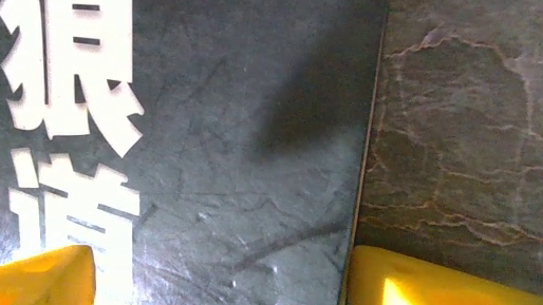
Question: From the fingertips, how far forward (along the gripper axis) is the dark book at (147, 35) (cm)? Answer in a sentence.
Answer: In the pointing direction, the distance still to close between the jaws and the dark book is 3 centimetres.

Question: you need to point at the dark book - up or down in your camera picture? Answer in a sentence.
Answer: To point right at the dark book, the image-frame shift for the gripper is up.

Question: what sideways move puts the gripper in line with the dark book (cm)? Answer in a sentence.
Answer: The arm's lateral step to align the jaws with the dark book is 2 centimetres to the left.

